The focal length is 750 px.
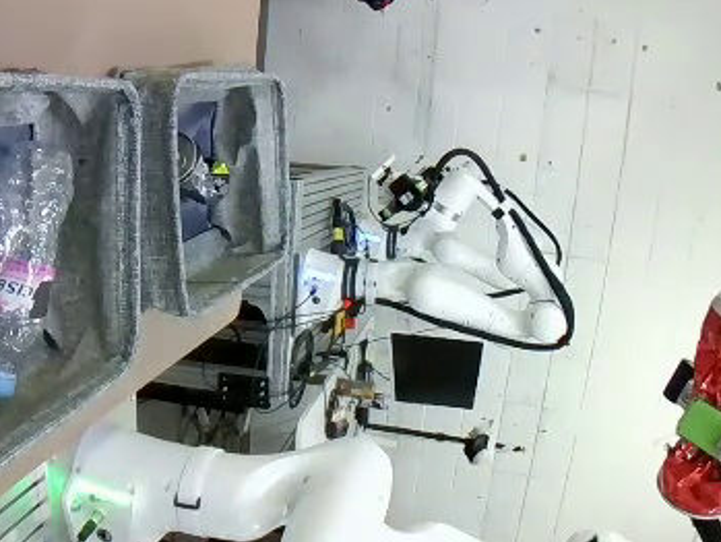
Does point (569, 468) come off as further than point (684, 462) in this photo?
Yes

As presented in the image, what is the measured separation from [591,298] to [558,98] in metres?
0.97

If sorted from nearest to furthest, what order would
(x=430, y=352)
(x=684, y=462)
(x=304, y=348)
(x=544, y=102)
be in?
(x=684, y=462) → (x=304, y=348) → (x=430, y=352) → (x=544, y=102)

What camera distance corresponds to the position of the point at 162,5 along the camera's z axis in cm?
70.0

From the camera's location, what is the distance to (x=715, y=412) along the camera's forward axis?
35.5 centimetres

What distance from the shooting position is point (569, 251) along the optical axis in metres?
3.50

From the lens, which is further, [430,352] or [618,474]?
[618,474]

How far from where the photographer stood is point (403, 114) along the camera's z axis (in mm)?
3536

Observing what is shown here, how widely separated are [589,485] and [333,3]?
9.006 ft

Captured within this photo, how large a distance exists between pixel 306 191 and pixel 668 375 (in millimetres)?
2314

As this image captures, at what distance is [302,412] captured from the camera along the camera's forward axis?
2148 millimetres

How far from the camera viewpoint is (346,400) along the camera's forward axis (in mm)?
2613

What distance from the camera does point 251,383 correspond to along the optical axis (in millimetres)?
2098

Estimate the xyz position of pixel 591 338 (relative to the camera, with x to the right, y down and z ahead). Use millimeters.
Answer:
(1133, 308, 3543)

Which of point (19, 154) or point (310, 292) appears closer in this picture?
point (19, 154)

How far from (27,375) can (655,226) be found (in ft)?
10.93

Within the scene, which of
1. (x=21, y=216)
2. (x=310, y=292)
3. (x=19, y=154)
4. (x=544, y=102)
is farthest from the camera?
(x=544, y=102)

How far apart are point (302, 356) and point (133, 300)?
163.1 cm

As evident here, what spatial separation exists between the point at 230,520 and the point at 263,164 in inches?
16.63

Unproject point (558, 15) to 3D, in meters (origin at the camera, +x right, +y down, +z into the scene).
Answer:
(0.932, -1.216, 3.328)

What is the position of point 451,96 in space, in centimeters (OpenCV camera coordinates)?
(43.2, -83.3, 348.5)

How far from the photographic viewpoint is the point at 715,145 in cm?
326.7

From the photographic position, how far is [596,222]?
345.7cm
